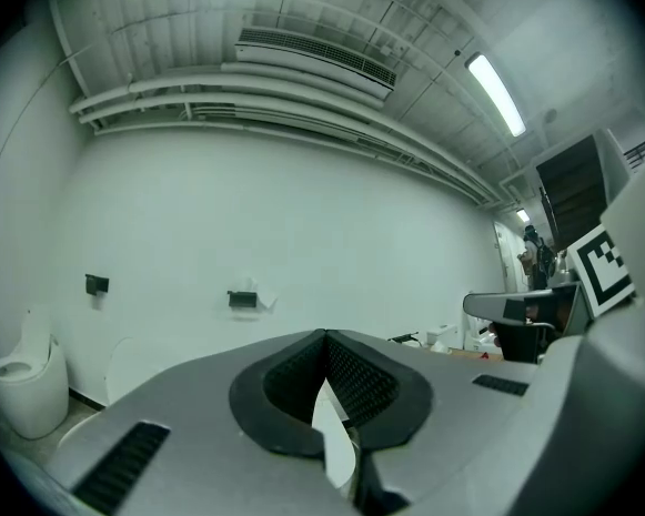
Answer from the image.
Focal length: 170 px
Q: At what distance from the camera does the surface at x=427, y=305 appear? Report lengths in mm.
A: 1498 millimetres
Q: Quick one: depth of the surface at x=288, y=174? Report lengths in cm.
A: 131.0 centimetres
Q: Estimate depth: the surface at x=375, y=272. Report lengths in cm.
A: 137.4 centimetres
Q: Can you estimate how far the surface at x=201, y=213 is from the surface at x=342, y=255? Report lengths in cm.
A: 109.8 centimetres
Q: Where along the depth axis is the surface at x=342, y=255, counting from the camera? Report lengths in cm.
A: 130.6 centimetres
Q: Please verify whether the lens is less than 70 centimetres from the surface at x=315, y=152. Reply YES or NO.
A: NO
